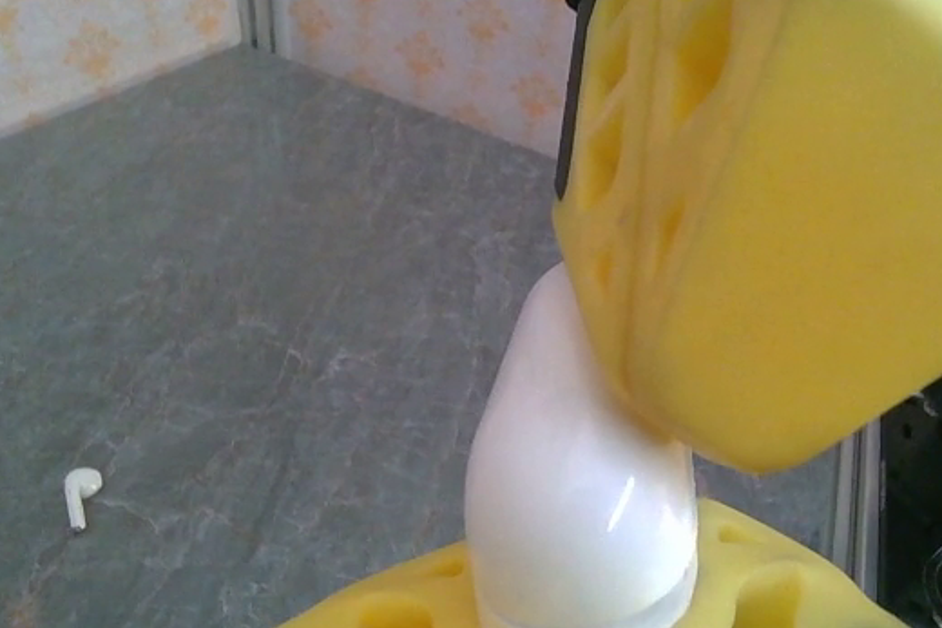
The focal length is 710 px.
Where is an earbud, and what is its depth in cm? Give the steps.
Position in the image: (82, 482)
Edges: (68, 521), (88, 468)
Size in the image = √((88 − 68)² + (521 − 468)²) = 57 px
True size ≈ 2.7 cm
Depth = focal length × true size / size in the image = 710 × 2.7 / 57 = 33.6 cm
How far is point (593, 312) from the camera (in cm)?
6.7
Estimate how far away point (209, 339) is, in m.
0.467
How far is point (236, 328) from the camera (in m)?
0.479
